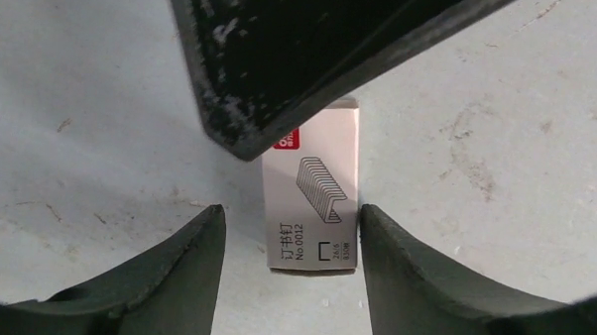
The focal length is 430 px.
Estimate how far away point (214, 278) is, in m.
0.129
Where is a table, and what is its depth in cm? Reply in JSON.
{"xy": [34, 101], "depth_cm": 15.1}
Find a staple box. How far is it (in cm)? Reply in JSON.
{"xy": [312, 192], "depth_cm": 13.4}
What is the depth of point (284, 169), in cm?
13.2
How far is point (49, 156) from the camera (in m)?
0.156
